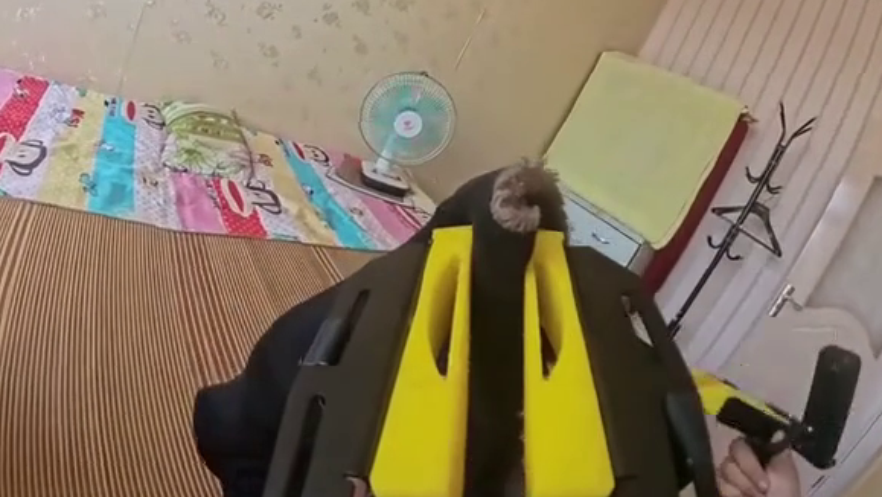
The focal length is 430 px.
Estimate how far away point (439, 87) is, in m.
1.744
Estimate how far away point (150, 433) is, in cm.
44.3
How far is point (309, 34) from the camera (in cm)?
158.7
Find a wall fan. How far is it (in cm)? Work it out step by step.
Position in the image: (407, 121)
Opposite edges: (360, 117), (442, 150)
Size in the image = sqrt((442 - 360)^2 + (150 - 117)^2) = 88 px
True size ≈ 37.8 cm
Distance = focal length * true size / size in the image = 430 * 37.8 / 88 = 184.7 cm
